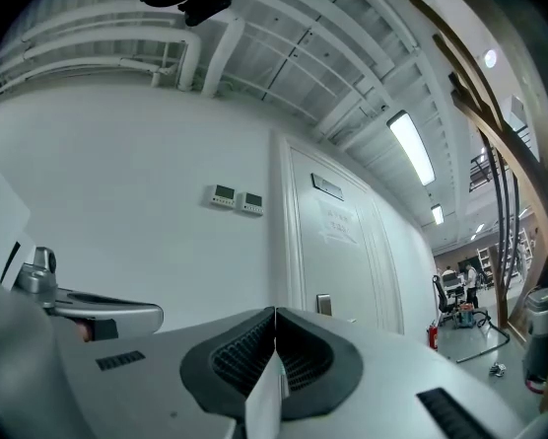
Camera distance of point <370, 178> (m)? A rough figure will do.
I'd say 1.79 meters.
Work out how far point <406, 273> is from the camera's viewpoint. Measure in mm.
About 1272 millimeters from the camera.
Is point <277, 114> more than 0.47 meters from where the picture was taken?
yes
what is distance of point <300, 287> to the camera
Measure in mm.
Its depth is about 534 millimeters.
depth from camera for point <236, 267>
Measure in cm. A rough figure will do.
That's 45 centimeters.
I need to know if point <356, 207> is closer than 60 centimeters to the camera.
no
